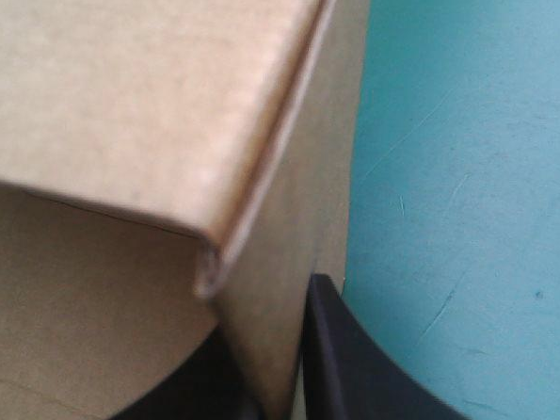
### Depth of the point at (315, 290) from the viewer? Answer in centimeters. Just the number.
10.8

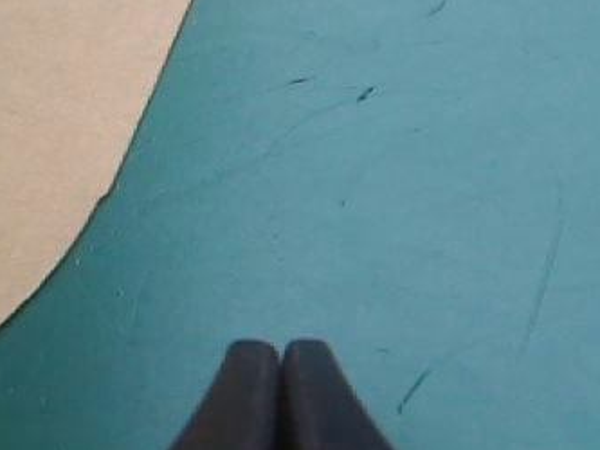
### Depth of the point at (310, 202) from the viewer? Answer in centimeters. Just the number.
21.6

